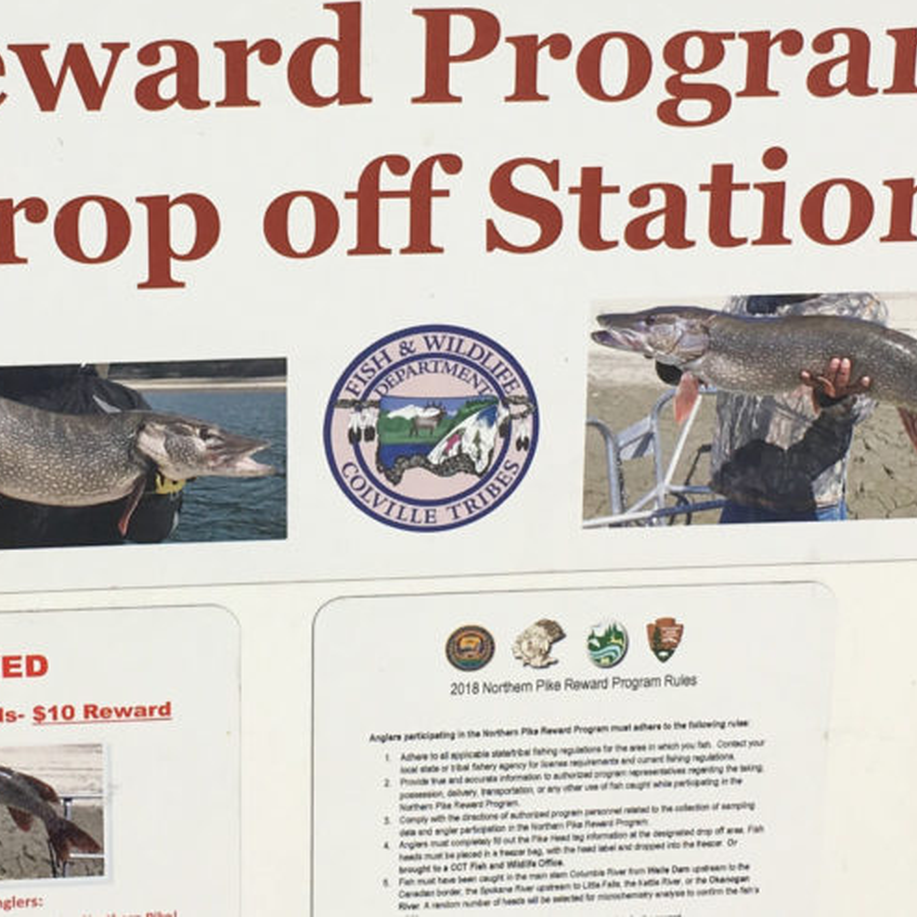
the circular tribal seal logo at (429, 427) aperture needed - 9.4 centimetres.
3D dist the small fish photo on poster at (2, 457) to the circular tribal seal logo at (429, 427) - 18.3 centimetres.
